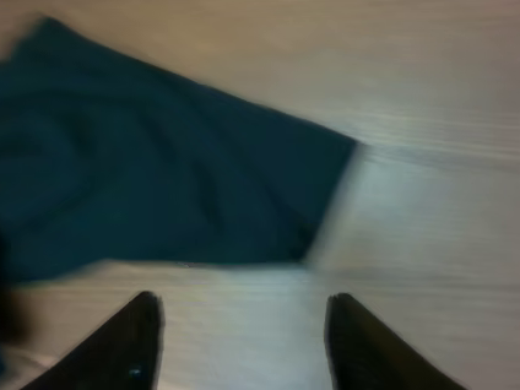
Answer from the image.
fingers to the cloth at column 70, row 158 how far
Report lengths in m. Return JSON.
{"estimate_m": 0.341}

